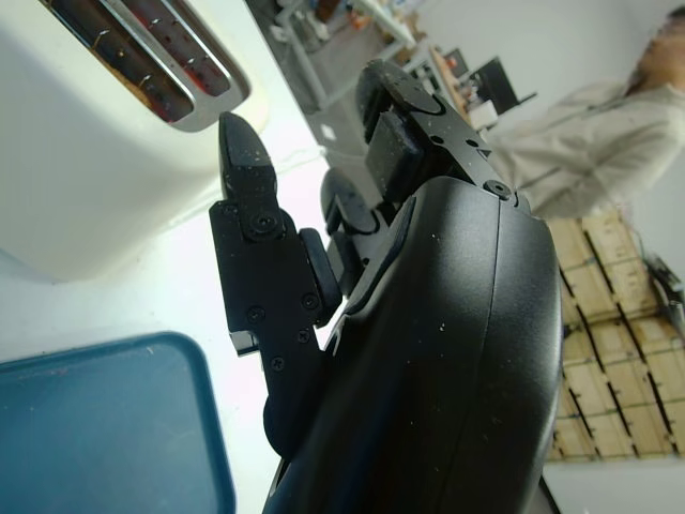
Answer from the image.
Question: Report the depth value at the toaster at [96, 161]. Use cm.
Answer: I'd say 13.6 centimetres.

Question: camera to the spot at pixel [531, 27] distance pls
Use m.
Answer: The camera is 2.788 metres from the spot at pixel [531, 27].

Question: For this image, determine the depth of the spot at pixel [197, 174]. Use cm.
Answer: Estimated at 14.4 centimetres.

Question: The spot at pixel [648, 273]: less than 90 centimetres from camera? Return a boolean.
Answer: False

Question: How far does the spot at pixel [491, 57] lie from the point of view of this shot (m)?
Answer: The depth is 3.003 metres.

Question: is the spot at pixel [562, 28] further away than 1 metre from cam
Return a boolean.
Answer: True

